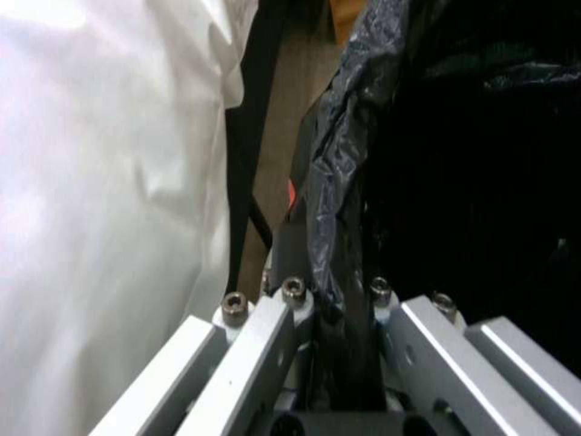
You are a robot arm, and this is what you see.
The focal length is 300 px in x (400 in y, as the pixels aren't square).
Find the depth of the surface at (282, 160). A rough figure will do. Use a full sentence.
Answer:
Along the camera's viewing axis, the surface at (282, 160) is 33 inches out.
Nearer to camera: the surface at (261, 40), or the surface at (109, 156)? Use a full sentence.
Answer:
Between the surface at (109, 156) and the surface at (261, 40), the nearer to the camera turns out to be the surface at (109, 156).
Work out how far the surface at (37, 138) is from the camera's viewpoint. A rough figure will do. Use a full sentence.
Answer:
The image puts the surface at (37, 138) at a depth of 6 inches.
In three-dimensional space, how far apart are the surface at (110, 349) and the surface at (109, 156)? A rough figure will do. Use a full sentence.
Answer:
Between the surface at (110, 349) and the surface at (109, 156), the distance is 3 inches.
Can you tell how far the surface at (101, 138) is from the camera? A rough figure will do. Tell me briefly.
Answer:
The depth of the surface at (101, 138) is 7 inches.
